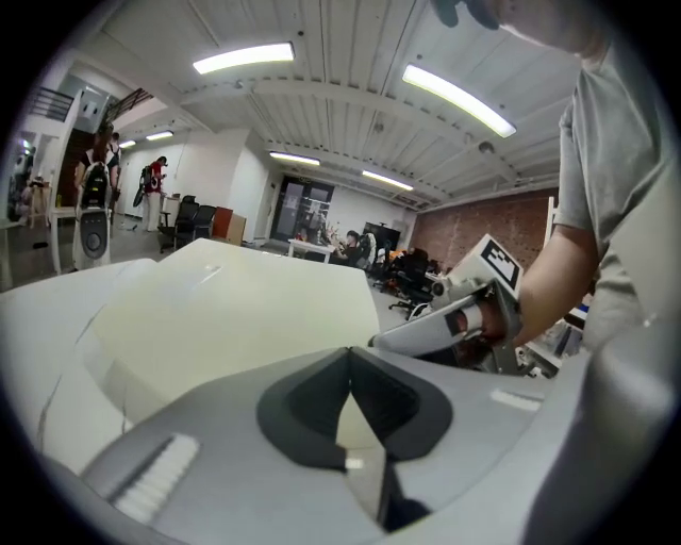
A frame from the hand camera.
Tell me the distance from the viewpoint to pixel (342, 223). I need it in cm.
About 488.2 cm.

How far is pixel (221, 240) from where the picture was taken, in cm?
Looks like 272.2 cm.

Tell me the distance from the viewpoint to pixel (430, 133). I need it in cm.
183.4 cm or so.

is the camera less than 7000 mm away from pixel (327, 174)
yes

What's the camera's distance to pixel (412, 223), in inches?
It's roughly 197.3 in from the lens.

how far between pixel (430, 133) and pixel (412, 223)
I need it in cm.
Roughly 336.2 cm in a straight line.

